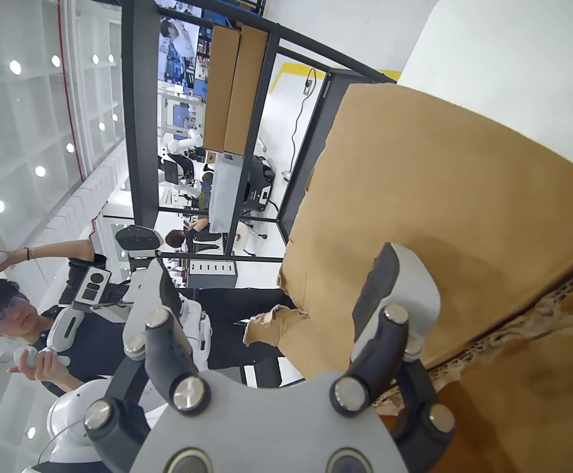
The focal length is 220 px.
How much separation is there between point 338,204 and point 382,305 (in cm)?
10.0

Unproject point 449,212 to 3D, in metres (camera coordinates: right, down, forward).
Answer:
(0.092, -0.014, 0.111)

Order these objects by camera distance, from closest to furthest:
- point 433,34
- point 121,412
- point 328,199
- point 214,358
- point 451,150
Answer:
point 121,412, point 451,150, point 328,199, point 433,34, point 214,358

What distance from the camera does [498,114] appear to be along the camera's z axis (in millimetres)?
214

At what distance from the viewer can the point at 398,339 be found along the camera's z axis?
2.55 inches

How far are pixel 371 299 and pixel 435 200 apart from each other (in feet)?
0.229

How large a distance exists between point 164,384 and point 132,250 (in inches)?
11.95

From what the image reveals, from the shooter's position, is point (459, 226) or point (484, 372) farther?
point (484, 372)

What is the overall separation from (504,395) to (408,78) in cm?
42.8

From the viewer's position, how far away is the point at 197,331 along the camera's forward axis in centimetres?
40.7

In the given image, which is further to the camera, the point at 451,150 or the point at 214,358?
the point at 214,358

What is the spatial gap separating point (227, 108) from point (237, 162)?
168mm

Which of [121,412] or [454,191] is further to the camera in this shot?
[454,191]

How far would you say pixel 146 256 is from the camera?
1.029ft

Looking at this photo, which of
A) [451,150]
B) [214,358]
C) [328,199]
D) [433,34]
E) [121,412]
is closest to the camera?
[121,412]

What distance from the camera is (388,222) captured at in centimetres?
12.4

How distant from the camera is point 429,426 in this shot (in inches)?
2.37

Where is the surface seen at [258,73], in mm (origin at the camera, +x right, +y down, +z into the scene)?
(-48, -423, 530)

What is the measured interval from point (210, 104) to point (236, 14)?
209 mm

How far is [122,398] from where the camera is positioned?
6.7 cm

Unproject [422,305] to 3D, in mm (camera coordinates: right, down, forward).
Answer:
(49, 23, 71)

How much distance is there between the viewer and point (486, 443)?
0.195 meters

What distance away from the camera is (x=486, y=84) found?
0.729 feet
